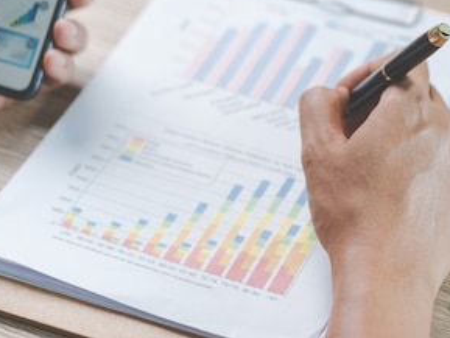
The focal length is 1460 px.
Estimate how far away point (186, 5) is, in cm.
91.9
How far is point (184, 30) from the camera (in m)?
0.903
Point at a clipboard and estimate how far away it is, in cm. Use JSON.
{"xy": [168, 337], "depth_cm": 75.1}
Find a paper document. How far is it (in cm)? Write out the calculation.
Pixel: (200, 161)
Edges: (59, 292), (428, 11)
Apparent size = √((428 - 59)² + (292 - 11)²) = 464 px
True size ≈ 25.9 cm
Distance = focal length · true size / apparent size = 1460 · 25.9 / 464 = 81.5 cm
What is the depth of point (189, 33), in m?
0.901
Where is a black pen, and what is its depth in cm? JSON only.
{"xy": [397, 66], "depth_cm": 77.9}
